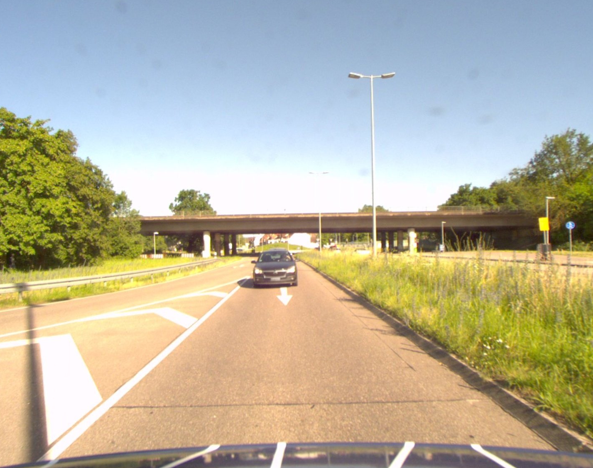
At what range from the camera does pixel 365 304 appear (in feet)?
31.6

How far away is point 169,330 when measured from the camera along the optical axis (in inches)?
312

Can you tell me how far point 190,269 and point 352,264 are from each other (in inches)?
445

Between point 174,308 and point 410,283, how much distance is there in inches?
277

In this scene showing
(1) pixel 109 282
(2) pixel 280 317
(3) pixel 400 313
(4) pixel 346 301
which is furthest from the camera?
(1) pixel 109 282

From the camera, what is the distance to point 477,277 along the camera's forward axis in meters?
8.13

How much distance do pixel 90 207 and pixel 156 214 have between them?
1383 inches

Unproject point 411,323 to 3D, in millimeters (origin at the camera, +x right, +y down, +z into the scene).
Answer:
(1967, 1561, 6541)

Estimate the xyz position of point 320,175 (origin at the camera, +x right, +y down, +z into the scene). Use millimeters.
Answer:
(2722, -6848, 45595)

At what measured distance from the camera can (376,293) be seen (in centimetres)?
949

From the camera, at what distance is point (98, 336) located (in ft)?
24.9

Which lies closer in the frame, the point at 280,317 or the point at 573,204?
the point at 280,317

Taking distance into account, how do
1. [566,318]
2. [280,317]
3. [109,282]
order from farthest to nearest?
1. [109,282]
2. [280,317]
3. [566,318]

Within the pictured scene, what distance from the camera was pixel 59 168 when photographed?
25362 millimetres

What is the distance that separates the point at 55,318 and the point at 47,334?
2424 mm

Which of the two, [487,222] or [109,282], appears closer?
[109,282]

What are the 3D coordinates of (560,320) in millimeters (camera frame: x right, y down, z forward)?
(3442, 1137, 5026)

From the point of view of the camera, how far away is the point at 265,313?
9325mm

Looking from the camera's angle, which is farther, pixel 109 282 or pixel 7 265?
pixel 7 265

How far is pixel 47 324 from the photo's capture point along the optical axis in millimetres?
9264

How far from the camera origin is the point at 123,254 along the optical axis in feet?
176

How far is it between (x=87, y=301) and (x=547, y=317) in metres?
14.0

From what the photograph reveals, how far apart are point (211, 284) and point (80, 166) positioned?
48.3ft
